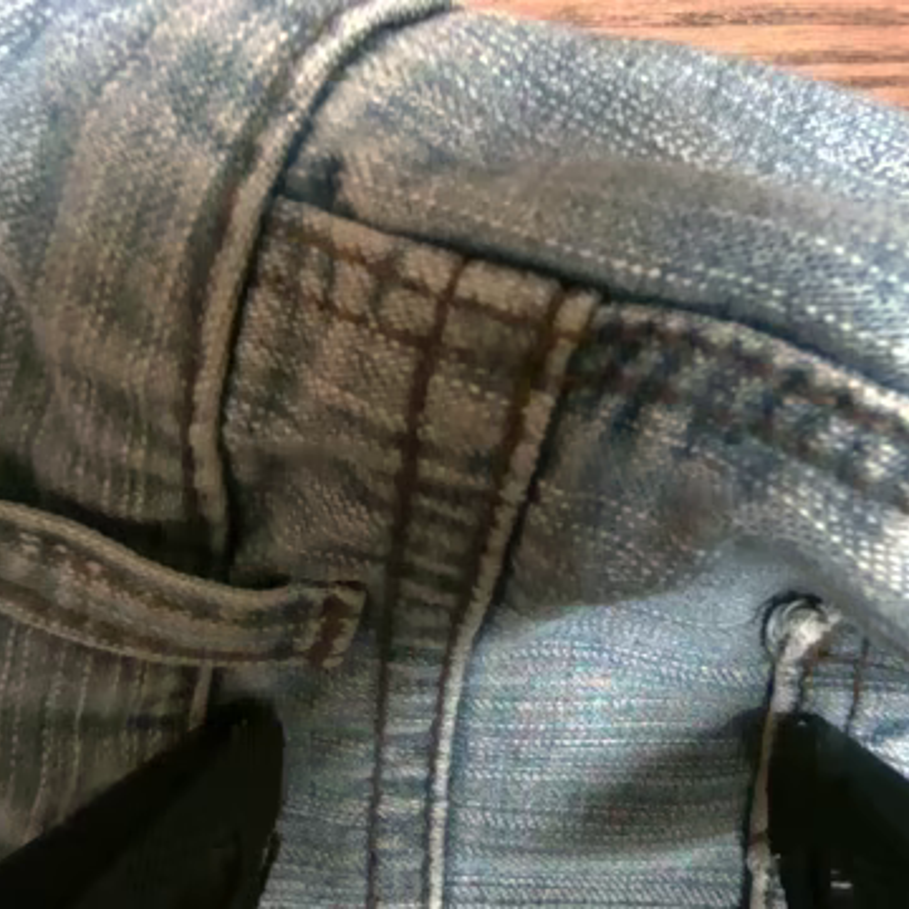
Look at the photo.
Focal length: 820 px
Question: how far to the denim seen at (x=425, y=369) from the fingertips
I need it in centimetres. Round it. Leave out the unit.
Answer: 5

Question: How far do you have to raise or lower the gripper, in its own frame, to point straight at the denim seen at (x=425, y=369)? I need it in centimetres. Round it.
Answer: up by 4

